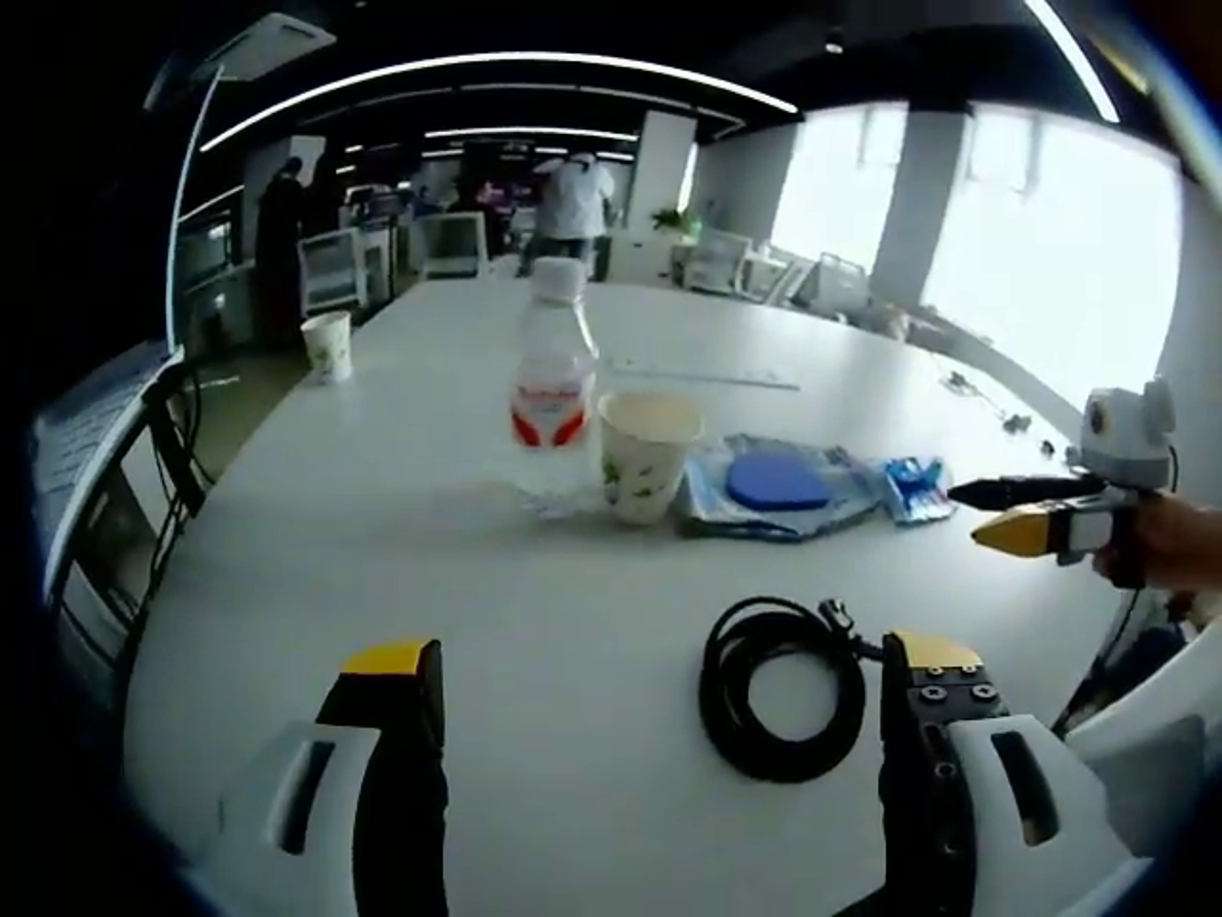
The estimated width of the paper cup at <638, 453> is 55mm.
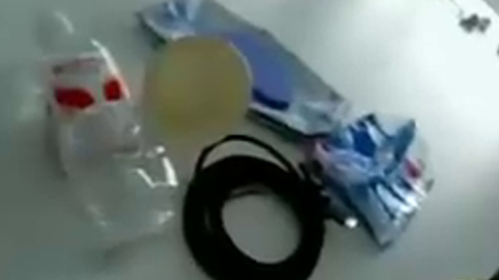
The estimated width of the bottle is 56mm.
